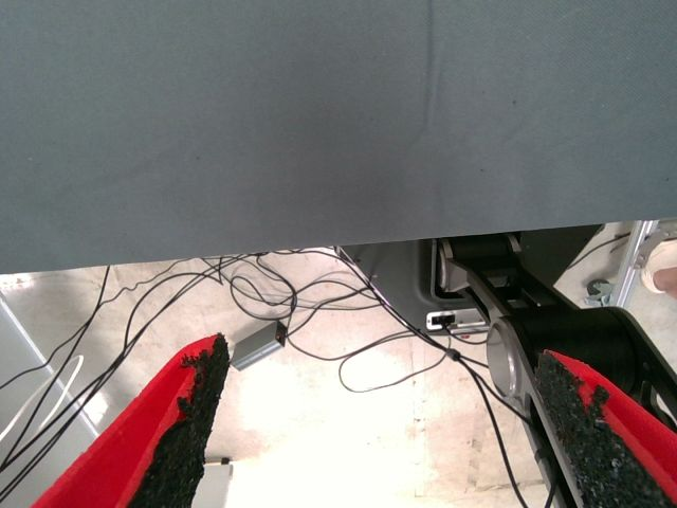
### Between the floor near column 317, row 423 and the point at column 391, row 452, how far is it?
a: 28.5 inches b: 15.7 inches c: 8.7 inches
b: 15.7 inches

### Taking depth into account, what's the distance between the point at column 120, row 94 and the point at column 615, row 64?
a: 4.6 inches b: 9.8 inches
b: 9.8 inches

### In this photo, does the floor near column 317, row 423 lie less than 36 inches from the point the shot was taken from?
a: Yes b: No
b: No

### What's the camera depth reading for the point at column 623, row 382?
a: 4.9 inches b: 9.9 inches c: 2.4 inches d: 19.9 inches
d: 19.9 inches

